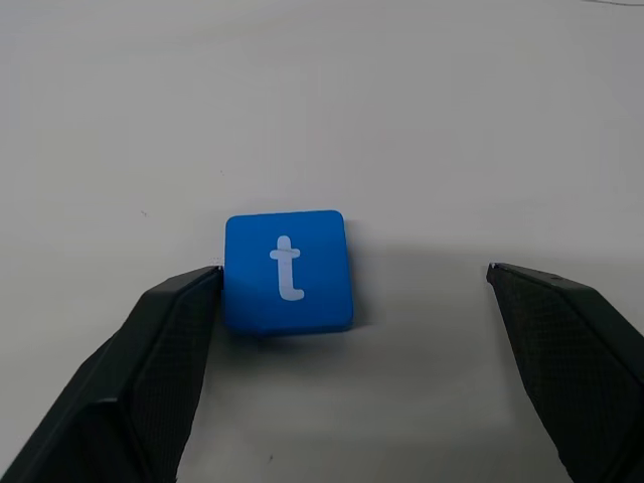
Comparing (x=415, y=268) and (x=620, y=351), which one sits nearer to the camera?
(x=620, y=351)

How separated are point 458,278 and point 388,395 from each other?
3.6 cm

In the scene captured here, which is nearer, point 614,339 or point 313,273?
point 614,339

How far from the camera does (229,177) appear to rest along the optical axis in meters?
0.124

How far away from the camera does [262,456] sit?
0.085m

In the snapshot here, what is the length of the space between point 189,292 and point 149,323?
0.012 meters

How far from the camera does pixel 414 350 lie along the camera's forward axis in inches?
3.85

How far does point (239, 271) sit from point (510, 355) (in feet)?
0.226

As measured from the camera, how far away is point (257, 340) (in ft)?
0.335

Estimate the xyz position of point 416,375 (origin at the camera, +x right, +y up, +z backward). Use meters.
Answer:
(0.024, -0.033, -0.095)

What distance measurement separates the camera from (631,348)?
0.061 meters

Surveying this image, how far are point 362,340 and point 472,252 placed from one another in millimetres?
39

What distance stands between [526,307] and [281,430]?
6.0 cm

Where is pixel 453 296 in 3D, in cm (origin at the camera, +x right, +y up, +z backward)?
(3.6, -1.5, -10.4)

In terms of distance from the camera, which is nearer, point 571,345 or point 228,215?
point 571,345

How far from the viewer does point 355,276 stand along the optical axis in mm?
108

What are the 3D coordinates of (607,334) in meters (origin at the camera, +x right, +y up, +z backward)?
(0.047, -0.015, -0.063)

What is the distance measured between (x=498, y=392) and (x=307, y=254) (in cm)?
5.6

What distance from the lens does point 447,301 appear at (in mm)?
103

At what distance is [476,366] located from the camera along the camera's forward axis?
95mm

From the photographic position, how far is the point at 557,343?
73mm
